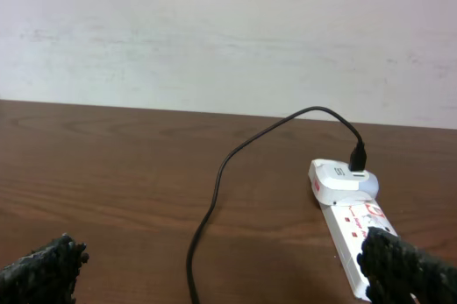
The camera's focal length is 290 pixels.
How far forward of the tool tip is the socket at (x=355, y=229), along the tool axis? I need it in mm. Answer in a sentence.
The gripper's remaining advance to be level with the socket at (x=355, y=229) is 169 mm.
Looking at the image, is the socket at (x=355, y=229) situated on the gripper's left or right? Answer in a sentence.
To bring the tool in line with the socket at (x=355, y=229), nudge it right.
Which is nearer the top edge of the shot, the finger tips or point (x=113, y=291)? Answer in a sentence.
The finger tips are nearer the top of the shot than point (x=113, y=291).
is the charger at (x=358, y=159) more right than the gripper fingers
Yes
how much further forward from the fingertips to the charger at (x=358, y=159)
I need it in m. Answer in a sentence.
The along-axis distance from the fingertips to the charger at (x=358, y=159) works out to 0.232 m.
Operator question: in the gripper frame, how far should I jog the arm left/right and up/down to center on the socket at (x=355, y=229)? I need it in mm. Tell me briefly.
Move 150 mm to the right and 123 mm down.
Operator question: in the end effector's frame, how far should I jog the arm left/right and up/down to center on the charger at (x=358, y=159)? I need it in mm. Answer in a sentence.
It's 170 mm to the right and 70 mm down in the gripper's frame.
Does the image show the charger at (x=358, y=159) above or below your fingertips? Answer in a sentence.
The charger at (x=358, y=159) appears above the fingertips in the image.
